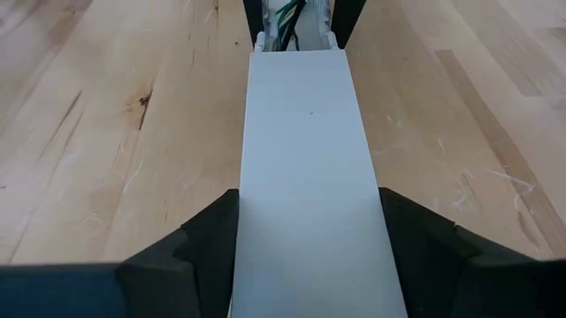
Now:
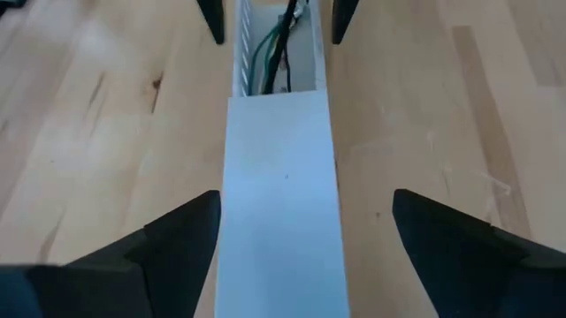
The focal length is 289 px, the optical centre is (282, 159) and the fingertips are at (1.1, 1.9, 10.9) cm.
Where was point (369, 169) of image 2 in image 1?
[386, 174]
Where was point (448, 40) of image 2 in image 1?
[434, 60]
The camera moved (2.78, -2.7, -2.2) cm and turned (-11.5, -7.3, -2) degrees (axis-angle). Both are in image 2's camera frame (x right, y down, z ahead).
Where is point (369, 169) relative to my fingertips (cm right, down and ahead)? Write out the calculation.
Same point in image 1: (386, 174)
Lens distortion: small
With the camera's turn undone = (386, 174) rotated by (11.5, 7.3, 2) degrees = (431, 119)
Disparity in x = 431 - 369 = 62 px
Pixels from centre = 431 - 282 = 149 px
Depth = (focal length * move right - pixels from centre * move ahead) / disparity = (289 * 2.78 - 149 * (-2.2)) / 62 = (803.42 - (-327.8)) / 62 = 1131.22 / 62 = 18.2 cm
Right of the camera = (x - centre x) * depth / focal length = (369 - 282) * 18.2 / 289 = 5.5 cm
Down from the camera = (y - centre y) * depth / focal length = (169 - 159) * 18.2 / 289 = 0.6 cm
Offset = (right, down, depth) - fingertips = (5.5, 0.6, 18.2) - (1.1, 1.9, 10.9) = (4.4, -1.3, 7.3) cm
Between the fingers? no
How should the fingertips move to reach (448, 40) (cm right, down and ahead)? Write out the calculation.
Same point in image 1: (434, 60)
Lens distortion: small
With the camera's turn undone = (434, 60) rotated by (11.5, 7.3, 2) degrees = (509, -16)
Disparity in x = 509 - 448 = 61 px
Pixels from centre = 509 - 282 = 227 px
Depth = (focal length * move right - pixels from centre * move ahead) / disparity = (289 * 2.78 - 227 * (-2.2)) / 61 = (803.42 - (-499.4)) / 61 = 1302.82 / 61 = 21.4 cm
Right of the camera ~ 12.6 cm
Down from the camera ~ -9.0 cm
Offset = (right, down, depth) - fingertips = (12.6, -9.0, 21.4) - (1.1, 1.9, 10.9) = (11.5, -10.9, 10.5) cm
Between the fingers? no
